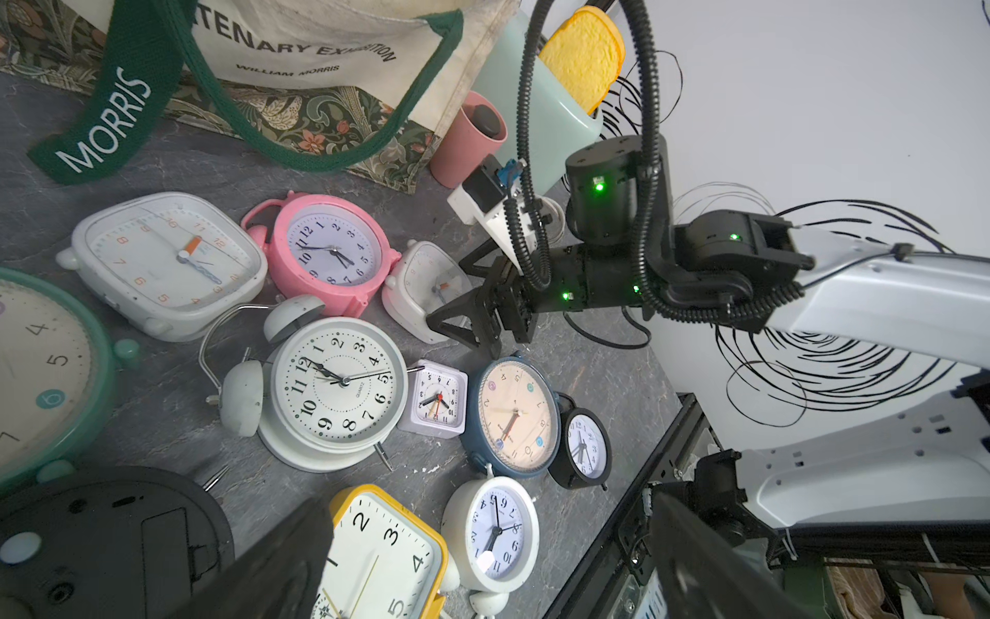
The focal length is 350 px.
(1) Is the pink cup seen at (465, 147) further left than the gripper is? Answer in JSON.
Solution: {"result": true}
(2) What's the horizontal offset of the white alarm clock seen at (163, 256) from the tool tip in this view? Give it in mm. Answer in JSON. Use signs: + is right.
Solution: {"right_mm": -233}
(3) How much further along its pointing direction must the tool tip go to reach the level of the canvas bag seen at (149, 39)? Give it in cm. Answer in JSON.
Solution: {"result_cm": 21.8}
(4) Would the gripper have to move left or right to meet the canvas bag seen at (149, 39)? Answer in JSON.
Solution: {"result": "left"}
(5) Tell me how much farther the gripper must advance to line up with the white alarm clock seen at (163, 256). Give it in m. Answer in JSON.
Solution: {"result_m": 0.174}
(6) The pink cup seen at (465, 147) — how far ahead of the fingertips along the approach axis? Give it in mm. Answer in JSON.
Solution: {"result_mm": 429}
